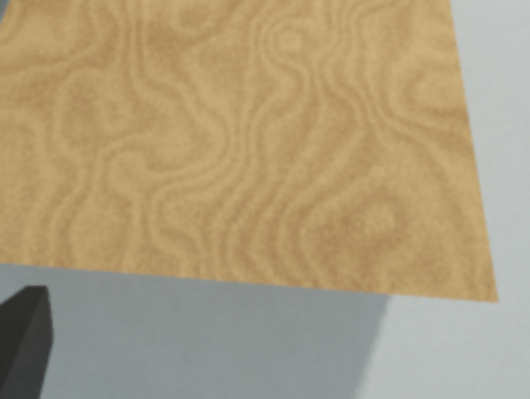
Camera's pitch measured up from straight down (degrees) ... 11
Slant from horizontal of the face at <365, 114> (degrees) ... 46
